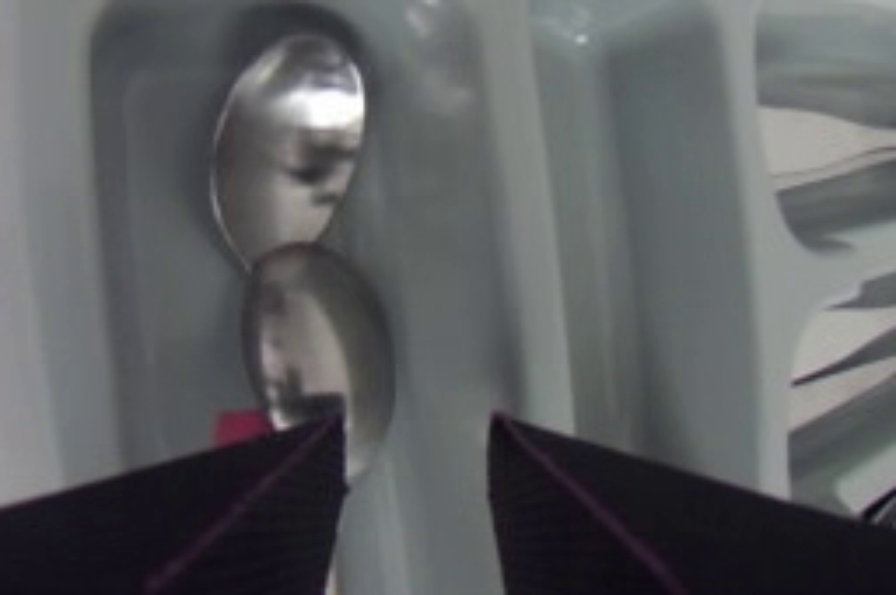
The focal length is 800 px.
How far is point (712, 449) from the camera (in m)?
0.15
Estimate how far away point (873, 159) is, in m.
0.23
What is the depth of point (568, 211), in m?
0.16
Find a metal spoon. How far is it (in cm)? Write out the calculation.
Position in the image: (292, 124)
Endpoints: (283, 241), (295, 32)
Span in pixels = sqrt((295 - 283)**2 + (241 - 32)**2) = 209 px
True span ~ 3.6 cm
Depth = focal length * true span / span in pixels = 800 * 3.6 / 209 = 13.8 cm
